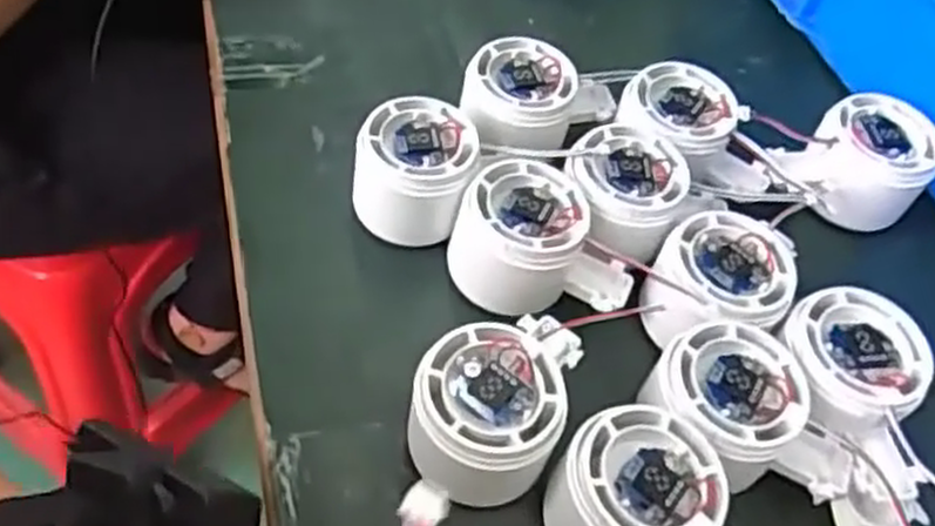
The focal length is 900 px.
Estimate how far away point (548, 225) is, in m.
0.40
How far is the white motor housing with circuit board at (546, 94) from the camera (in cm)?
48.0
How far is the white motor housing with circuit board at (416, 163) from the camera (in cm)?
44.1
